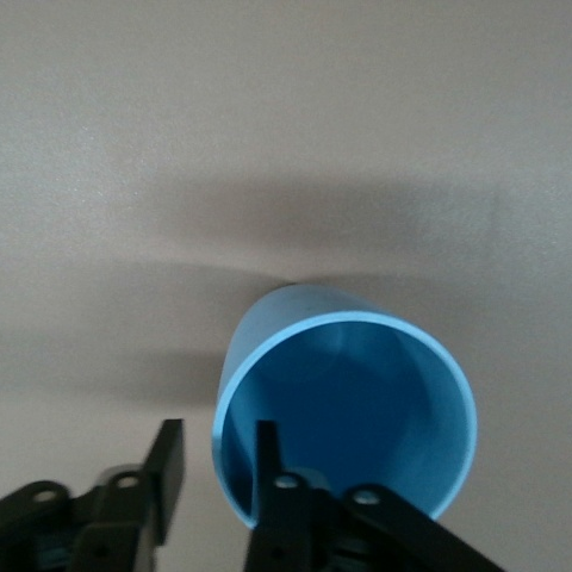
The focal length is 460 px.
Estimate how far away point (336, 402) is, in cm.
20.7
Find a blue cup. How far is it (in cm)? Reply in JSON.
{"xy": [368, 399], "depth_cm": 19.4}
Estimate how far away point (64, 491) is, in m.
0.116
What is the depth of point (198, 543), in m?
0.252
